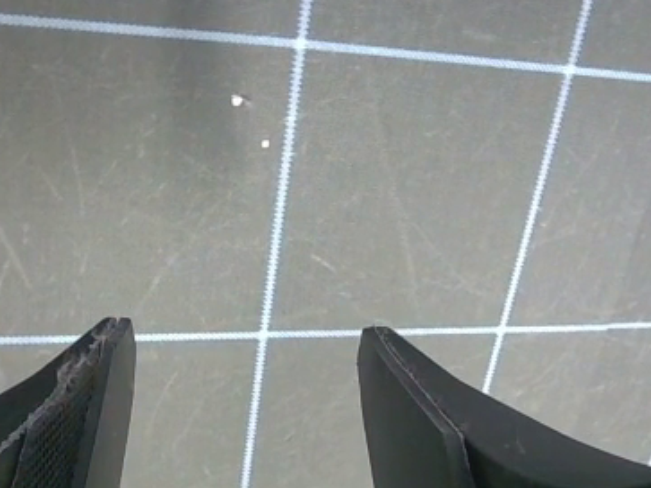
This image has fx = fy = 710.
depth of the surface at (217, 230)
I'd estimate 24.7 centimetres.

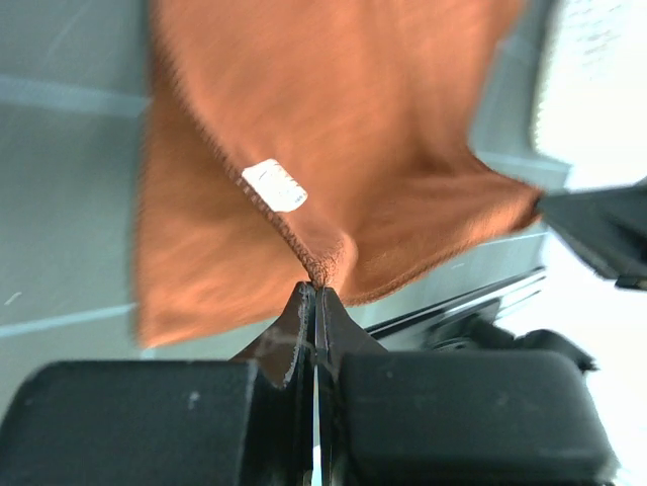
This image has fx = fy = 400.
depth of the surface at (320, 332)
I'd estimate 9.8 centimetres.

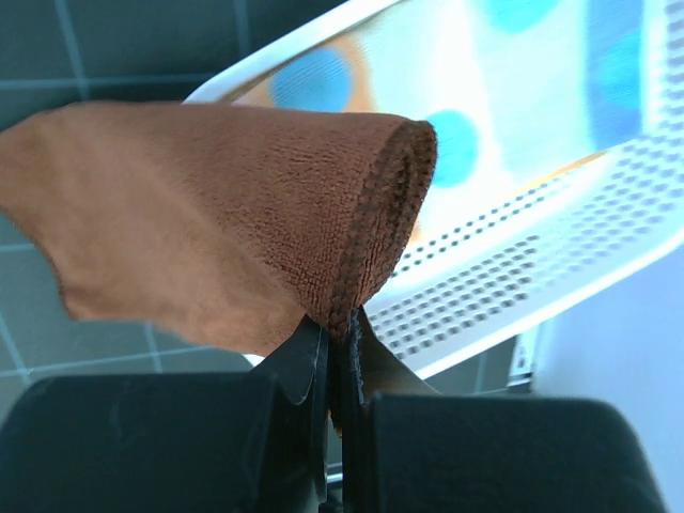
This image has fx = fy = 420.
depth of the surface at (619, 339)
I'd estimate 40.3 centimetres.

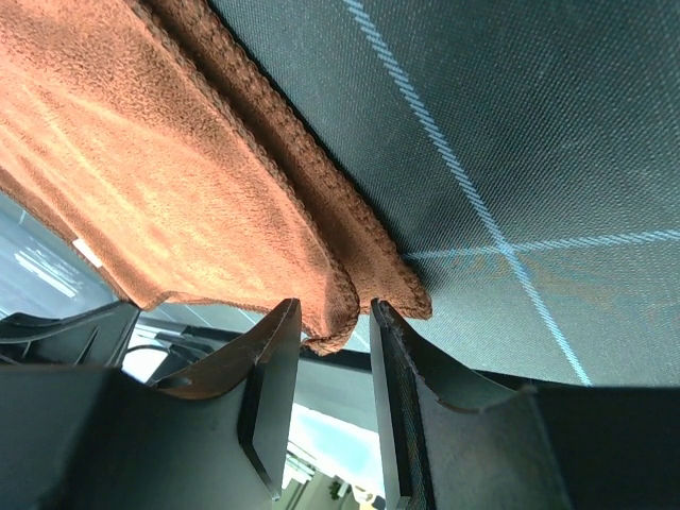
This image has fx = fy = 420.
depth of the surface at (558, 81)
I'd estimate 7.0 centimetres.

